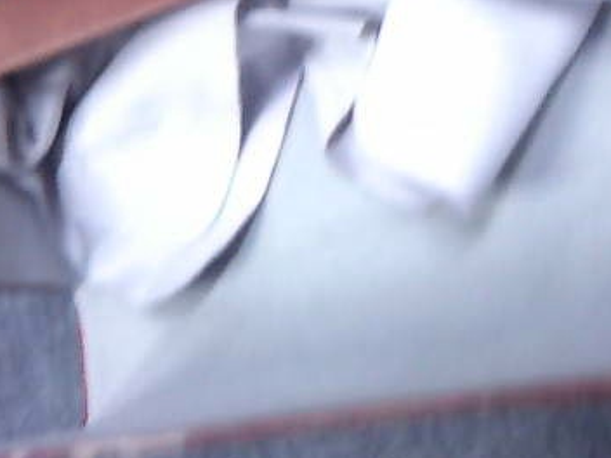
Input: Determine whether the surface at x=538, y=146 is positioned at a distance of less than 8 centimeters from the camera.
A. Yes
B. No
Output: B.
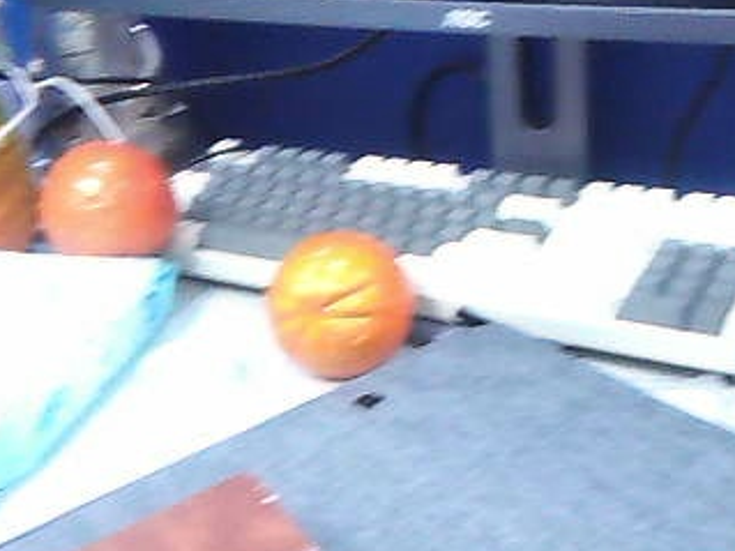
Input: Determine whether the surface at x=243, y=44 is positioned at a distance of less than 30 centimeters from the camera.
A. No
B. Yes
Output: A.
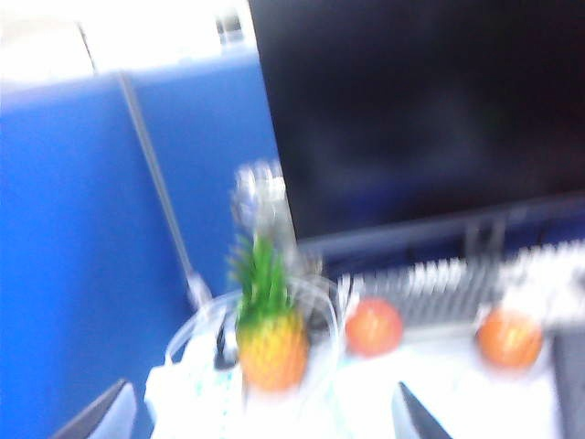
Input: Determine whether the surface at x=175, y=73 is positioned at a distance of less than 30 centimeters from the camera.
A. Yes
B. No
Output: B.
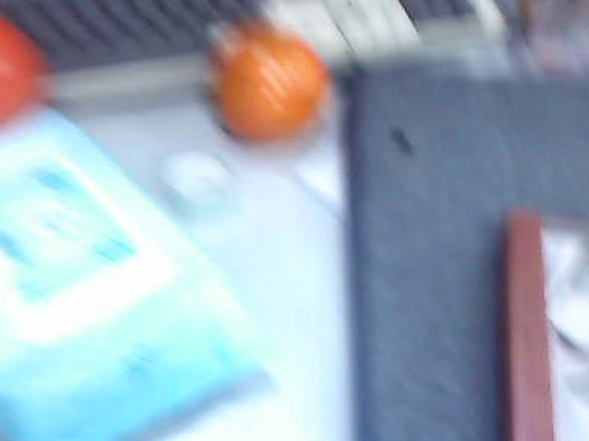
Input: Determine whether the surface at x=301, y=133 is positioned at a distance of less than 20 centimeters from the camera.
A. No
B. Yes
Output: A.
